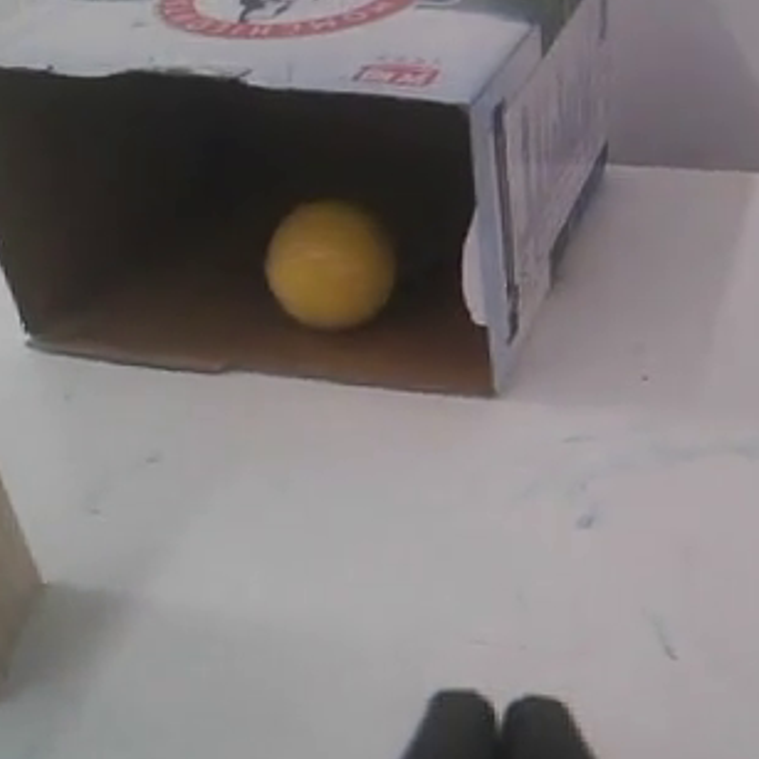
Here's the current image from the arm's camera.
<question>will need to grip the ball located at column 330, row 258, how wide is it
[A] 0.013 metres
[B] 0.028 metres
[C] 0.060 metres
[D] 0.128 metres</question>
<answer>C</answer>
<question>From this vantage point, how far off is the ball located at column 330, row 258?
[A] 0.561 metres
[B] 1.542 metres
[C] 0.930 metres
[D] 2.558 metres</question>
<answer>A</answer>
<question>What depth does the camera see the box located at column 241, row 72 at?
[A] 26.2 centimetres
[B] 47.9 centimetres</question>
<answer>B</answer>
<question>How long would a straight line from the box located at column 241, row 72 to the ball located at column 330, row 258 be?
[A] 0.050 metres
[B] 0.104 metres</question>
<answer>B</answer>
